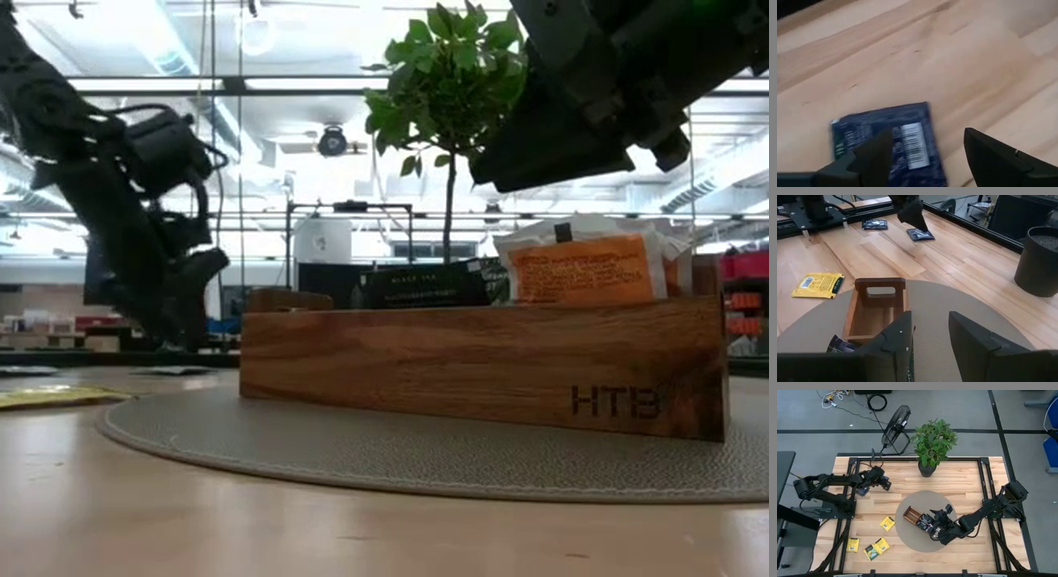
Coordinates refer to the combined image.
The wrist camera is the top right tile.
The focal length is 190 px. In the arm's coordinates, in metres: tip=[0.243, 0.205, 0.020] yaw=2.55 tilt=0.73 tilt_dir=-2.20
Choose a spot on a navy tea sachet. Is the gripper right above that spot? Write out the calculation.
Navy tea sachet: at (899, 155)
Going straight down, the gripper lands at: (925, 144)
Offset right in the image: about -0.019 m
Offset up in the image: about -0.008 m
Image right, in the arm's axes = (cos(yaw), sin(yaw)) = (cos(2.55), sin(2.55)) = (-0.830, 0.558)
Image up, in the arm's axes = (-sin(yaw), cos(yaw)) = (-0.558, -0.830)
Move = offset right * image right + offset up * image up = -0.019 * (-0.830, 0.558) + (-0.008) * (-0.558, -0.830) = (0.020, -0.004) m
Target = tip + move = (0.243, 0.205) + (0.020, -0.004) = (0.263, 0.201) m
Distance to move = sqrt(0.020^2 + (-0.004)^2) = 0.02040 m
Lined up (within 0.02 m)? 0.02040 >= 0.02, so no
